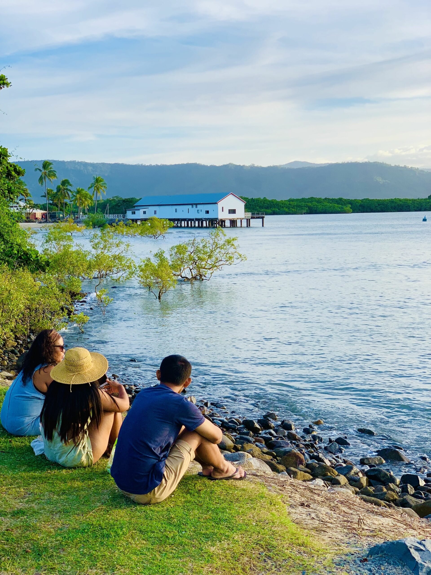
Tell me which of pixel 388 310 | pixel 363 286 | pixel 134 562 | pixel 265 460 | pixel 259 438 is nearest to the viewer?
pixel 134 562

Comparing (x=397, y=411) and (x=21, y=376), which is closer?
(x=21, y=376)

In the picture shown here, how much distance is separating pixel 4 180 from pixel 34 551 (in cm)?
1872

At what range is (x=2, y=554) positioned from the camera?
12.1ft

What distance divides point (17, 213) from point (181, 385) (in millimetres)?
18617

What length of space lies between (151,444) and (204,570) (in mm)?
1028

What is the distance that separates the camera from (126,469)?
167 inches

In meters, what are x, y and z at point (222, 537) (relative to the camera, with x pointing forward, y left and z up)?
(4.00, -0.05, -1.93)

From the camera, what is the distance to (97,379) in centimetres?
468

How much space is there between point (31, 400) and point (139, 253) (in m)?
48.1

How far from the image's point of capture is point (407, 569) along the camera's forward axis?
3.59m

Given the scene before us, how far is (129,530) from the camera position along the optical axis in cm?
402

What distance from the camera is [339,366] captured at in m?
14.4

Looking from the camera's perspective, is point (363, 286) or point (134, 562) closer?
point (134, 562)

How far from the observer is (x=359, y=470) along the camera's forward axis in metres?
7.48

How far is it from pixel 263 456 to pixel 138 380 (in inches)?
237

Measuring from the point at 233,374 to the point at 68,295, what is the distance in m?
6.91

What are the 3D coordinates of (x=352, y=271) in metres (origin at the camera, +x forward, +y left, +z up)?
(39.53, -10.50, 1.24)

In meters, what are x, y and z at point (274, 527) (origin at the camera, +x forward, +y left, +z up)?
(4.19, -0.48, -1.94)

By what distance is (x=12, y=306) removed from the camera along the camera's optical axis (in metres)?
13.5

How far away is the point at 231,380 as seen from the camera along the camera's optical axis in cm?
1316

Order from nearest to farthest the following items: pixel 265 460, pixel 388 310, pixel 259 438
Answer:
1. pixel 265 460
2. pixel 259 438
3. pixel 388 310
